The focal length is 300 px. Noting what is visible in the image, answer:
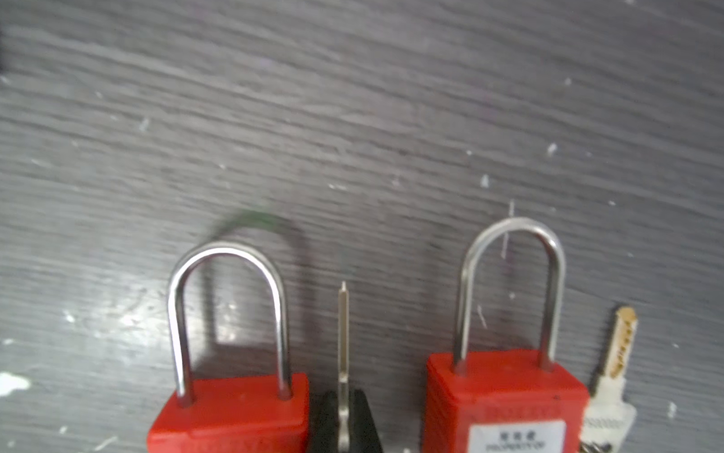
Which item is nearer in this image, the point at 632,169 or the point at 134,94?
the point at 134,94

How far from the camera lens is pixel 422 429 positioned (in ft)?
0.340

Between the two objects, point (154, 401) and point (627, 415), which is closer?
point (154, 401)

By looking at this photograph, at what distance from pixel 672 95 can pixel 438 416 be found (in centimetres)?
11.2

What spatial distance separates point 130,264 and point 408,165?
0.269ft

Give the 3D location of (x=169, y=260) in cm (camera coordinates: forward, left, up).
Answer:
(8.2, 5.4, -0.9)

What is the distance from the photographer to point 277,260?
0.087 m

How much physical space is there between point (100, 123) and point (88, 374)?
0.222 feet

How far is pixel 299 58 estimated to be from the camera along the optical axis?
0.079 m

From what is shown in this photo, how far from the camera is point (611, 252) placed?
10.2cm

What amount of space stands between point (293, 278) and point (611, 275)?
0.334 feet

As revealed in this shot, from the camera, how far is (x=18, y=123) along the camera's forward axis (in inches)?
2.82

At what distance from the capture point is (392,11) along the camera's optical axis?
0.266 feet

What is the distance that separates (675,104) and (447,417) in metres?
0.109

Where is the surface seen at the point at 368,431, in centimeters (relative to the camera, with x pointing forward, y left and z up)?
(7.5, -0.1, -4.8)

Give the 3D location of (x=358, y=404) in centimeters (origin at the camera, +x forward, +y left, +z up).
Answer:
(8.5, 0.1, -4.7)

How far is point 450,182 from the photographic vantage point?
0.091 meters

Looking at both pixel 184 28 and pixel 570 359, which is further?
pixel 570 359

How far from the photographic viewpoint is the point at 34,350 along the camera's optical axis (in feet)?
0.264

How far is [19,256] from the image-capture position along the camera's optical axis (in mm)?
76
